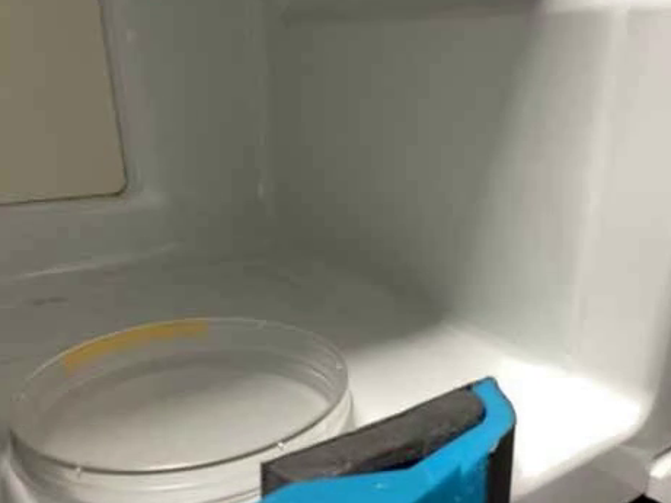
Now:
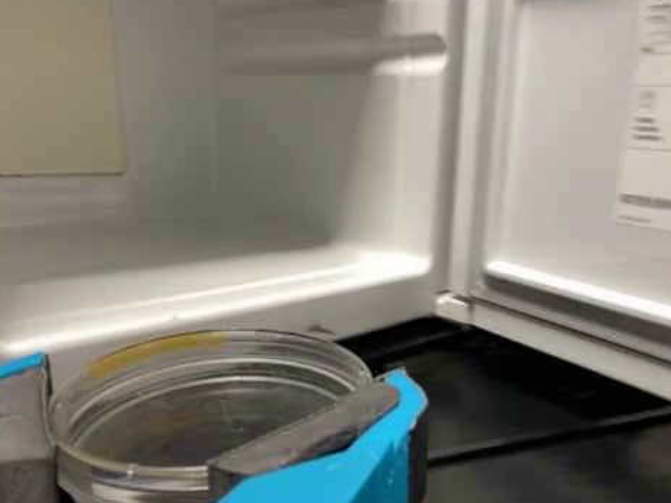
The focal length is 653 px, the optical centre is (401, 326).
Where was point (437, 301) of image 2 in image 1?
[653, 473]
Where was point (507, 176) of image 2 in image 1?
out of view
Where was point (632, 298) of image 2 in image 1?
out of view
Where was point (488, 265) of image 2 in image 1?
out of view
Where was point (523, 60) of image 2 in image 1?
out of view
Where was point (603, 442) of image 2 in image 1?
out of view
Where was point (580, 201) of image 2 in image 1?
out of view
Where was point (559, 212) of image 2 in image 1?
out of view
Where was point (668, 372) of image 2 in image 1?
out of view
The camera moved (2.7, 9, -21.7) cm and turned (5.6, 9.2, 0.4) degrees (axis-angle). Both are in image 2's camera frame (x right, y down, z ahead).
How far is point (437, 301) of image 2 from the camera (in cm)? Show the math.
Match in image 1: (653, 473)
Lens distortion: small
Corrected for the turn = (653, 473) rotated by (-5.6, -9.2, -0.4) degrees = (545, 532)
Disparity in y = 532 − 301 = 231 px
Pixels from centre = 532 − 326 = 206 px
Depth = (focal length × move down − pixels from centre × move ahead) ÷ disparity = (653 × 9 − 206 × (-21.7)) ÷ 231 = (5877 − (-4470.2)) ÷ 231 = 10347.2 ÷ 231 = 44.8 cm
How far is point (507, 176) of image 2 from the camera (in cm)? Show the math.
Match in image 1: out of view, so can't triangulate
Estimated depth ≈ 38.4 cm
